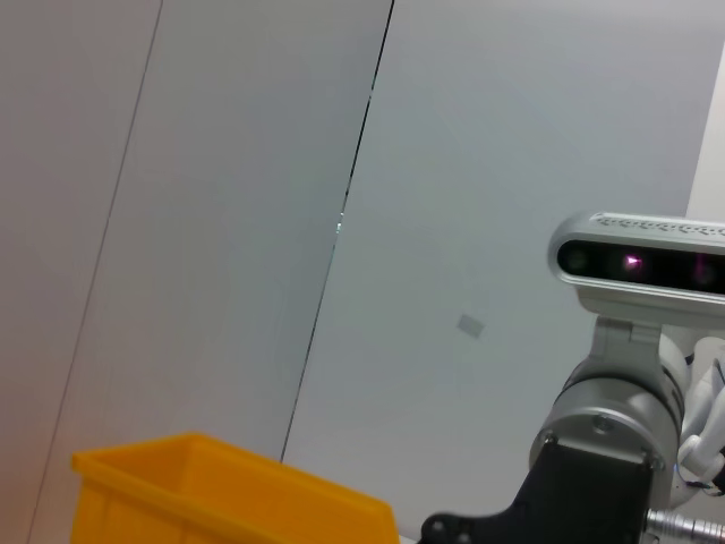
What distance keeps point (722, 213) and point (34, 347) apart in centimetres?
234.1

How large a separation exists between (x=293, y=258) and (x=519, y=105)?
331 millimetres

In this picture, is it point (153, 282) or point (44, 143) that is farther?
point (153, 282)

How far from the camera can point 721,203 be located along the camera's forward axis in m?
2.319

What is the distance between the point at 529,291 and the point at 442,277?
0.106 m

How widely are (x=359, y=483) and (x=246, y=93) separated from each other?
0.490 meters

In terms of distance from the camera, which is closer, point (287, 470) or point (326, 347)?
point (287, 470)

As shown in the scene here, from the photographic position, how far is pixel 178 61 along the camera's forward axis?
56.0 cm

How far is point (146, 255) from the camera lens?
0.573m

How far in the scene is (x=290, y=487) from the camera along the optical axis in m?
0.539

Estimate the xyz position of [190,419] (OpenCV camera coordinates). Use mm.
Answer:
(-162, 143, 682)

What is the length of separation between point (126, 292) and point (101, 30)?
7.86 inches

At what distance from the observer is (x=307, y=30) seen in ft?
2.390

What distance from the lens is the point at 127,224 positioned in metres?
0.544

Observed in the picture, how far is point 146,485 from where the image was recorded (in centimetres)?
43.5

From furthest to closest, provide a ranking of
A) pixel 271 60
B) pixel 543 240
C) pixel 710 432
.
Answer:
pixel 710 432 → pixel 543 240 → pixel 271 60

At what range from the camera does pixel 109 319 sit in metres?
0.547

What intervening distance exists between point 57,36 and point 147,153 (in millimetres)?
117

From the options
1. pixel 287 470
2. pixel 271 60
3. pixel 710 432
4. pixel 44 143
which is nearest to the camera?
pixel 44 143

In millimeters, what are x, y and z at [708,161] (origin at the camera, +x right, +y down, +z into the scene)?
(1183, -380, 2335)

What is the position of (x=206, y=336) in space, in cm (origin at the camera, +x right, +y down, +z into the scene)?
(-14.5, 6.0, 67.6)

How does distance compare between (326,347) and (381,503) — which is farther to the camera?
(326,347)

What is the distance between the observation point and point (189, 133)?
590 millimetres
